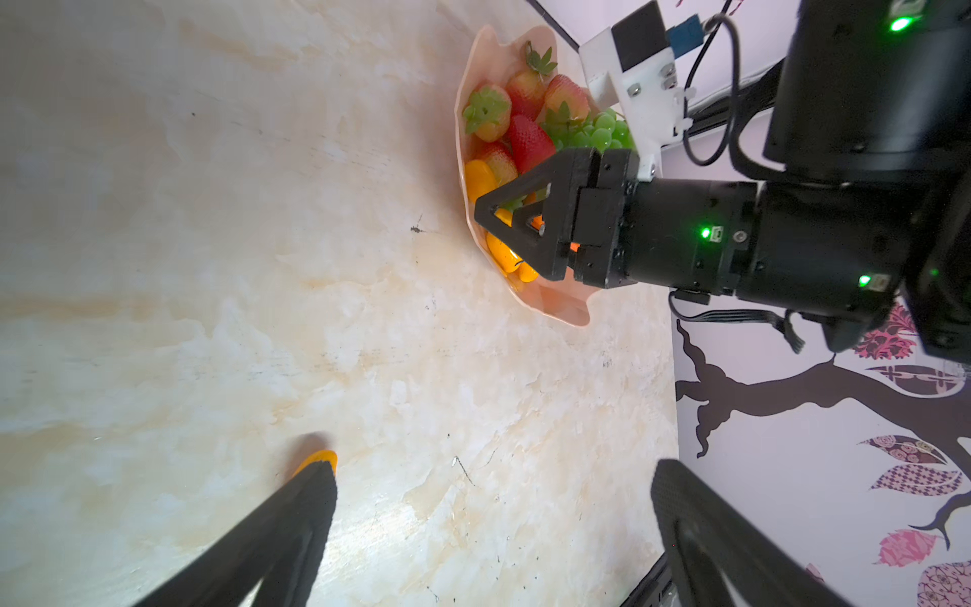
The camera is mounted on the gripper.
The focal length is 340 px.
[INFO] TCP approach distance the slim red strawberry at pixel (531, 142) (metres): 0.246
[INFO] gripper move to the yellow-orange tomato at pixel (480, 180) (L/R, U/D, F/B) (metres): left: 0.006, then up: 0.041, then forward: 0.210
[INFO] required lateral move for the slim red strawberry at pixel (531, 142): right
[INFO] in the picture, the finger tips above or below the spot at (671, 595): above
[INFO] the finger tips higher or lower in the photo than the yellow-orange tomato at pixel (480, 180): lower
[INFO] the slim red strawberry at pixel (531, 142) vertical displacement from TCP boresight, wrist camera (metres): up: 0.064
